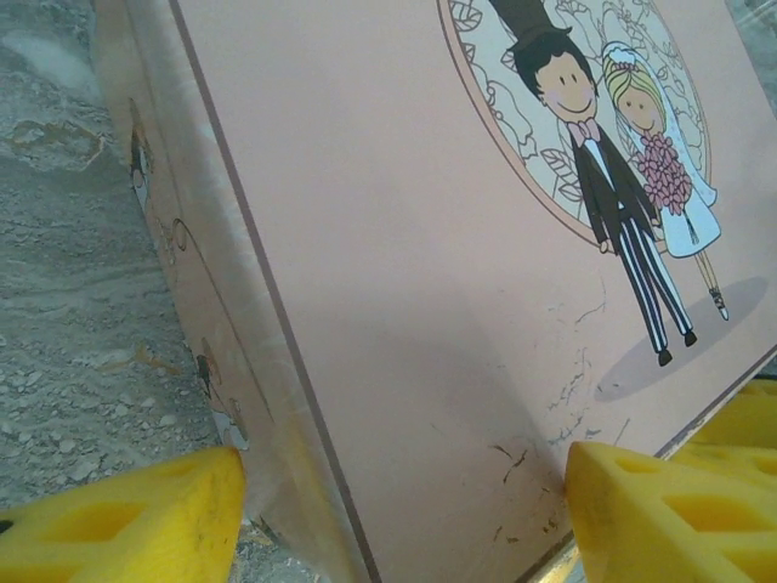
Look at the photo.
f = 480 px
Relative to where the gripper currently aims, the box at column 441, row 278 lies 0.3 in right and 1.3 in up.
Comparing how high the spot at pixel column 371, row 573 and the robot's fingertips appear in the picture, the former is lower.
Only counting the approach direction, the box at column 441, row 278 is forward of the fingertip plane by 0.6 in.
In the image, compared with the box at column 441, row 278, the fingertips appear lower.
